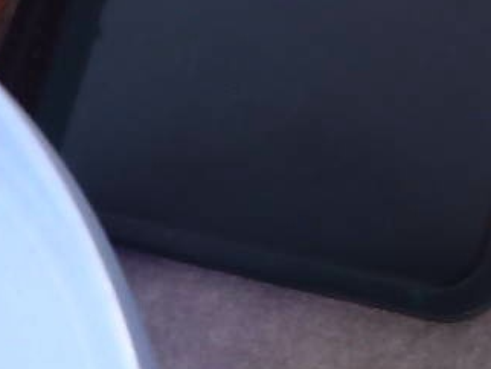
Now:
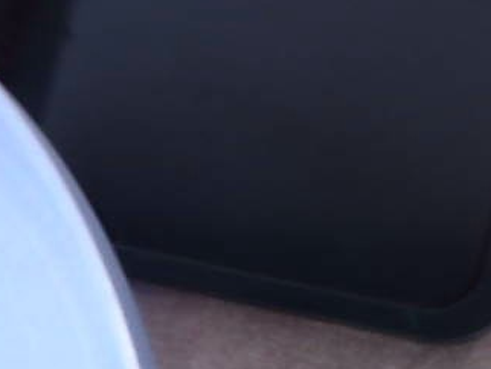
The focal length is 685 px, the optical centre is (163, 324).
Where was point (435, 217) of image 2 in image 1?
[441, 205]
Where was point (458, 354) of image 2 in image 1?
[458, 330]
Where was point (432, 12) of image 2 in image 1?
[445, 20]
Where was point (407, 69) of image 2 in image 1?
[421, 71]
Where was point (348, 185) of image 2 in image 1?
[362, 174]
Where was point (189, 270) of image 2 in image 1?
[212, 248]
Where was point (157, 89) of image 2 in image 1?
[187, 81]
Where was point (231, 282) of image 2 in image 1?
[250, 260]
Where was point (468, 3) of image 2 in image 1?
[479, 13]
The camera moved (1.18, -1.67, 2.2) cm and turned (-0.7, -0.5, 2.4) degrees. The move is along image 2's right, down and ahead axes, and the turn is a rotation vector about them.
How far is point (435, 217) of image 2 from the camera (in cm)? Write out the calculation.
Match in image 1: (441, 205)
Lens distortion: small
With the camera's turn undone = (441, 205) rotated by (0.7, 0.5, -2.4) degrees = (443, 184)
Parallax in y = 184 - 217 = -33 px
Pixels from centre = 184 - 324 = -140 px
Depth = (focal length * move down - pixels from centre * move ahead) / parallax = (685 * (-1.67) - (-140) * 2.2) / (-33) = (-1143.95 - (-308)) / (-33) = -835.95 / (-33) = 25.3 cm
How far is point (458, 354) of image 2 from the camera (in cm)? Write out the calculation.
Match in image 1: (458, 330)
Lens distortion: small
With the camera's turn undone = (458, 330) rotated by (0.7, 0.5, -2.4) degrees = (465, 309)
Parallax in y = 309 - 354 = -45 px
Pixels from centre = 309 - 324 = -15 px
Depth = (focal length * move down - pixels from centre * move ahead) / parallax = (685 * (-1.67) - (-15) * 2.2) / (-45) = (-1143.95 - (-33)) / (-45) = -1110.95 / (-45) = 24.7 cm
